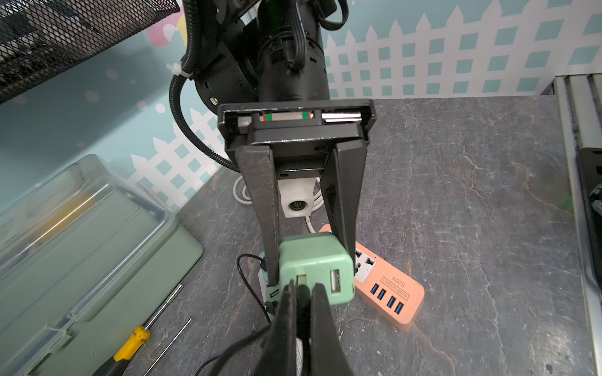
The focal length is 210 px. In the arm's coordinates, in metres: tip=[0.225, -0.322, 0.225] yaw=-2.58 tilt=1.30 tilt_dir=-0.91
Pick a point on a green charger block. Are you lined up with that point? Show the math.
Green charger block: at (320, 276)
Going straight down, the gripper lands at: (371, 371)
Gap right in the image ~ 0.005 m, after correcting for the viewing angle (in raw pixels, the point is left of the landing spot)
Gap up in the image ~ 0.016 m
Image right, in the arm's axes = (cos(yaw), sin(yaw)) = (cos(-2.58), sin(-2.58)) = (-0.846, -0.533)
Image up, in the arm's axes = (-sin(yaw), cos(yaw)) = (0.533, -0.846)
Move = gap right * image right + gap up * image up = 0.005 * (-0.846, -0.533) + 0.016 * (0.533, -0.846) = (0.004, -0.016) m
New position = tip + move = (0.225, -0.322) + (0.004, -0.016) = (0.229, -0.338) m
Distance to move = sqrt(0.004**2 + (-0.016)**2) = 0.016 m
Lined up (within 0.02 m)? 0.016 < 0.02, so yes
